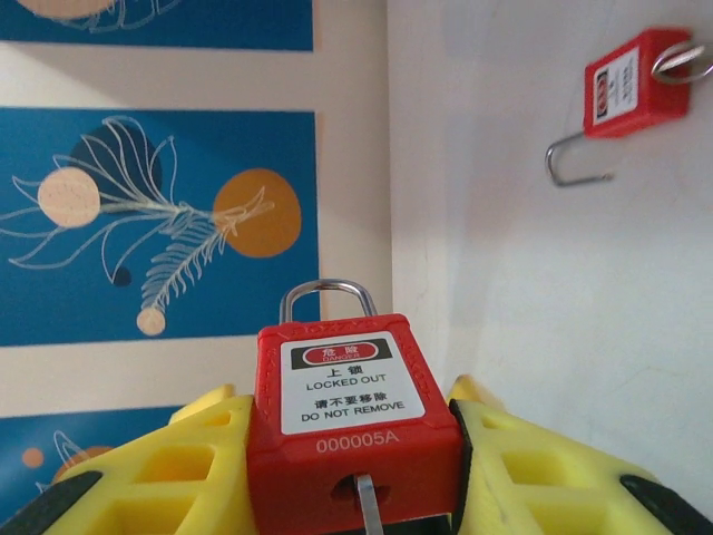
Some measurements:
Query: What is the depth value of the point at <467, 487>? (Unit: m)
Result: 0.070 metres.
Query: Give me the direct distance from the point at <51, 492> to the point at <80, 460>. (Unit: m)
Result: 0.915 metres.
Query: Can you estimate how far the point at <588, 387> is from the point at <67, 133>? (Unit: m)
Result: 0.863 metres.
Query: Between the point at <177, 174> and the point at <467, 487>, how far is it? (Unit: m)
Result: 0.810 metres.
Query: How far into the scene is the point at <588, 387>, counting from the camera? (Unit: m)
Result: 0.266 metres.
Query: Could you check if the point at <51, 492> is closer to the camera than 0.082 metres?
Result: Yes.
Query: Depth reading at the point at <80, 460>? (Unit: m)
Result: 0.786 metres.
Query: what depth is the point at <177, 174> at
(Unit: m)
Result: 0.780 metres.
